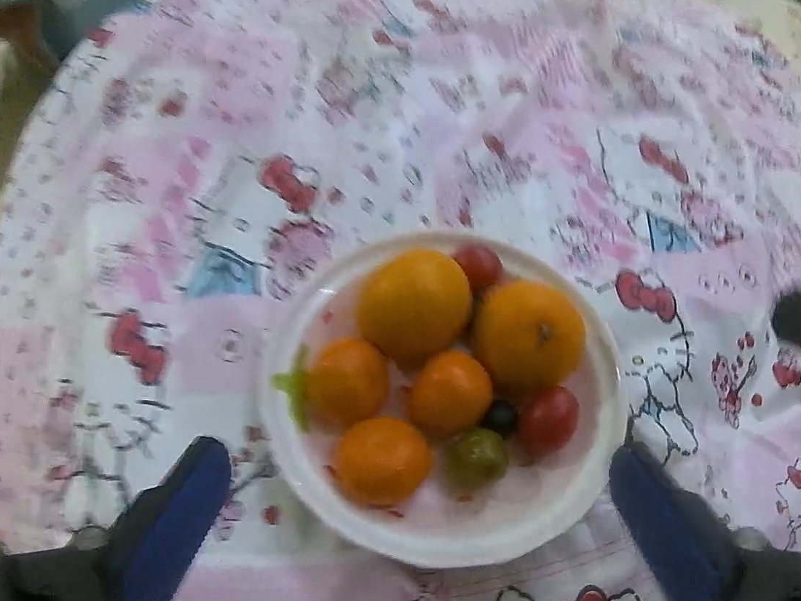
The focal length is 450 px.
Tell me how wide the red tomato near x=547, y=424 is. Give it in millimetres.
37 millimeters.
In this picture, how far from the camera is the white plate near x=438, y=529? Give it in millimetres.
200 millimeters.
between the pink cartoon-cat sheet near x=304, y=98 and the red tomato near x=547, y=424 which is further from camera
The pink cartoon-cat sheet.
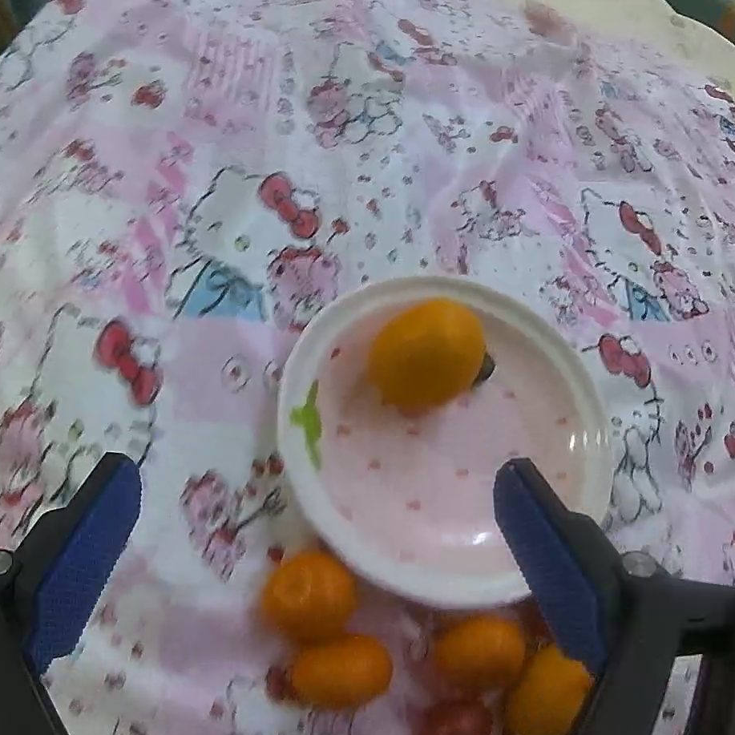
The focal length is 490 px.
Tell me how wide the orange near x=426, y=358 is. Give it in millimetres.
67 millimeters.
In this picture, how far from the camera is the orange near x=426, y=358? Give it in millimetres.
247 millimeters.
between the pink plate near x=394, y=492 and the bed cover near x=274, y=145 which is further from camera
The bed cover.
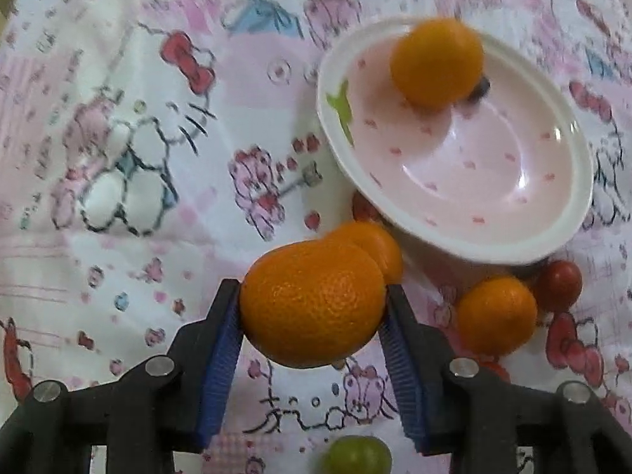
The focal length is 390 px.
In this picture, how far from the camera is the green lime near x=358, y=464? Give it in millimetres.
137 millimeters.
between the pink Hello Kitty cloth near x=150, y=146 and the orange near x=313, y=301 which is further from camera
The pink Hello Kitty cloth.
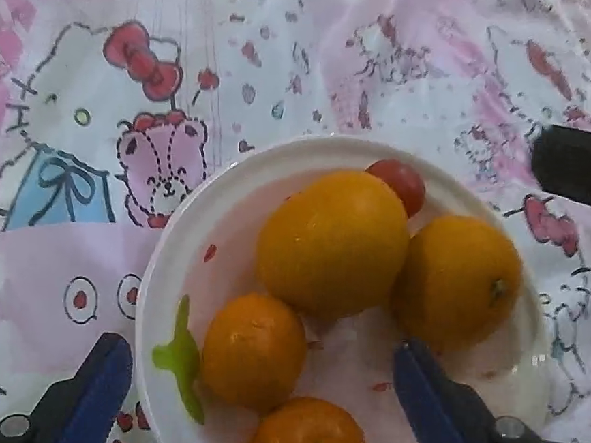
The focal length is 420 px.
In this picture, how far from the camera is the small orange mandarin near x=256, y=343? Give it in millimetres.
143 millimeters.
